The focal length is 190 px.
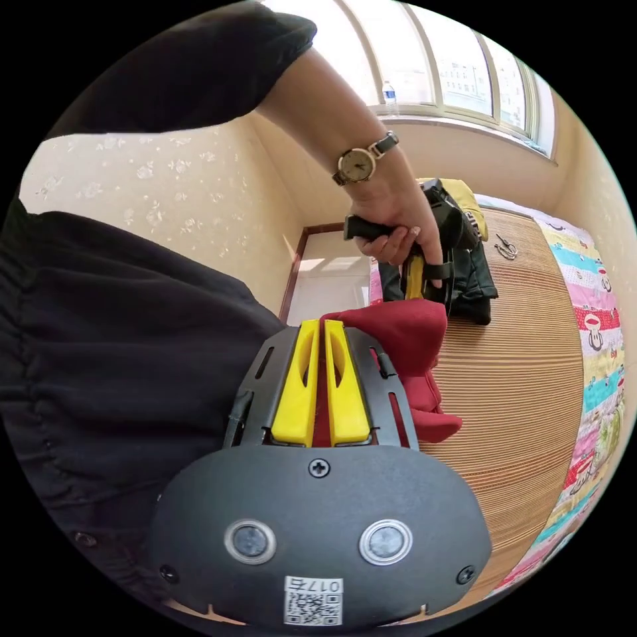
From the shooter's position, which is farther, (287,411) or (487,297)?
(487,297)

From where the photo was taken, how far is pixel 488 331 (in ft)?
1.452

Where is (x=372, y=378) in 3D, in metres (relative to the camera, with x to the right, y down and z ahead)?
(0.023, 0.024, 0.079)

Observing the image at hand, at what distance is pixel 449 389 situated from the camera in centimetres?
43.0

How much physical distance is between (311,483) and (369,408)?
0.036m

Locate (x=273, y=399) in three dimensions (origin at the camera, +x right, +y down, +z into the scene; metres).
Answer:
(-0.019, 0.030, 0.070)

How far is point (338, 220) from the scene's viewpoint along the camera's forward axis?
5.170 ft

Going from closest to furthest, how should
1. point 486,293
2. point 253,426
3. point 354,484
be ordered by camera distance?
point 354,484 < point 253,426 < point 486,293

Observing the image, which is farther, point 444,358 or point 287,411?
point 444,358

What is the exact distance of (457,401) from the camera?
410 millimetres

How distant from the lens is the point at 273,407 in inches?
2.66

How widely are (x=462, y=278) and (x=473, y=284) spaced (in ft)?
0.115

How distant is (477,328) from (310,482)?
64.4 cm

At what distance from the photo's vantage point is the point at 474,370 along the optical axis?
1.384 ft

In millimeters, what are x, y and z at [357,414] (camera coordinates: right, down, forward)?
(14, 34, 66)

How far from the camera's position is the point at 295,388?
0.076 m

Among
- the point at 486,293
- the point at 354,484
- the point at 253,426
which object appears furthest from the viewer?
the point at 486,293

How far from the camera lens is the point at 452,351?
0.462m

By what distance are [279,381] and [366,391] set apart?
0.037 metres

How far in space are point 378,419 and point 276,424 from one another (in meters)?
0.038

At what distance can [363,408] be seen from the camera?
0.068 m

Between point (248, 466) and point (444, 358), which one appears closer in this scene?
point (248, 466)

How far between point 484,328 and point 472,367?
0.442ft
